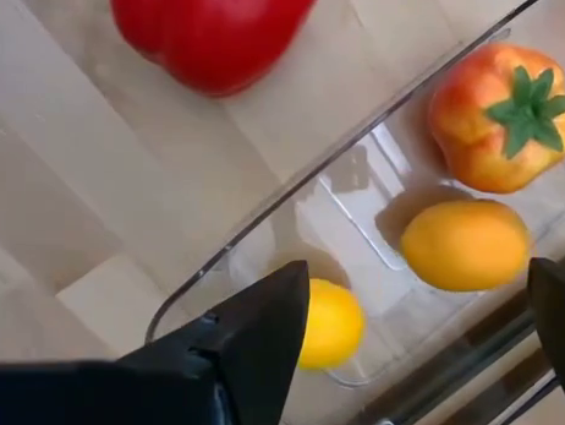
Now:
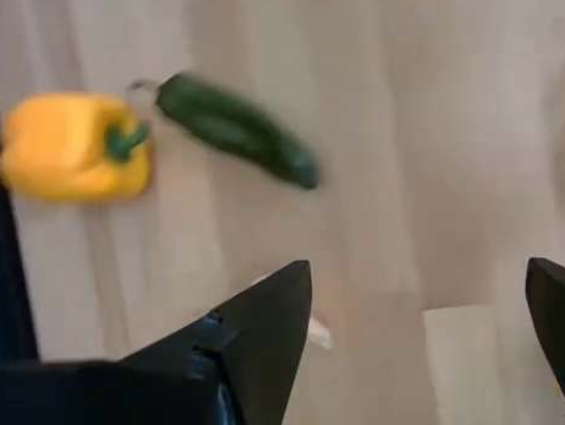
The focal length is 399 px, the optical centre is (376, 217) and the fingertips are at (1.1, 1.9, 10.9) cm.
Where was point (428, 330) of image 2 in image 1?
[72, 308]
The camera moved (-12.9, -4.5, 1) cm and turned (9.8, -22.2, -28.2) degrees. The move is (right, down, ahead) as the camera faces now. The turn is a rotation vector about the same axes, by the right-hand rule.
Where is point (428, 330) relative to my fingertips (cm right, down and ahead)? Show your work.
Match in image 1: (72, 308)
Lens distortion: small
With the camera's turn undone = (72, 308) rotated by (-9.8, 22.2, 28.2) degrees = (240, 258)
Shift in x = 240 − 428 = -188 px
Pixels from centre = 240 − 376 = -136 px
Depth = (focal length × move right − pixels from centre × move ahead) ÷ shift = (399 × (-12.9) − (-136) × 1) ÷ (-188) = (-5147.1 − (-136)) ÷ (-188) = -5011.1 ÷ (-188) = 26.7 cm
Right of the camera = (x − centre x) × depth ÷ focal length = (428 − 376) × 26.7 ÷ 399 = 3.5 cm
Down from the camera = (y − centre y) × depth ÷ focal length = (330 − 217) × 26.7 ÷ 399 = 7.6 cm
From the fingertips = (right, down, depth) − fingertips = (3.5, 7.6, 26.7) − (1.1, 1.9, 10.9) = (2.4, 5.7, 15.8) cm
Is that point where the fingertips would close? no
